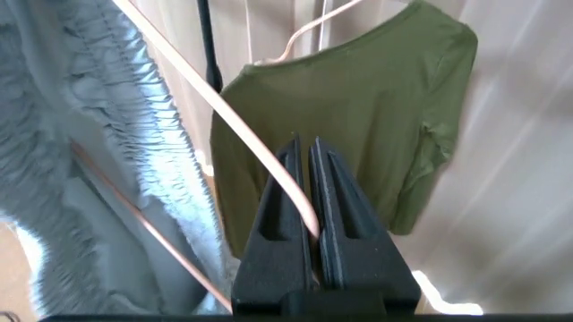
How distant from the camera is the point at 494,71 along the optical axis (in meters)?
0.527

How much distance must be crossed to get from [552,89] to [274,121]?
49.3 centimetres

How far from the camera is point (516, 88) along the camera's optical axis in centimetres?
52.9

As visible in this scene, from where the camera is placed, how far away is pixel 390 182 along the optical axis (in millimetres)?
569

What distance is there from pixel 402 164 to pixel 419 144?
0.047 metres

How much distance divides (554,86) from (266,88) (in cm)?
50.2

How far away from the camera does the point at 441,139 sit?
501 millimetres

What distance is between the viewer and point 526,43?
476 mm

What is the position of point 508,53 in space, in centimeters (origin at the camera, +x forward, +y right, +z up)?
(49.8, 38.7, 19.2)

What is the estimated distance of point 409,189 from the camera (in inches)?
23.16

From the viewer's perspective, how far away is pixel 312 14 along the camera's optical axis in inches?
24.28

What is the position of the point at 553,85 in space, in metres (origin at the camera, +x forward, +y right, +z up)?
(0.497, 0.466, 0.135)

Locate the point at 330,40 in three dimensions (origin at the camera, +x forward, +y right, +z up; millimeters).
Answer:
(650, 102, 275)

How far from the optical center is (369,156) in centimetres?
53.8

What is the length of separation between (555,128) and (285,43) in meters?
0.581

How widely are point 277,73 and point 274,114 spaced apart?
61 millimetres

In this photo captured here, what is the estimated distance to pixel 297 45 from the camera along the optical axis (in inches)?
27.12
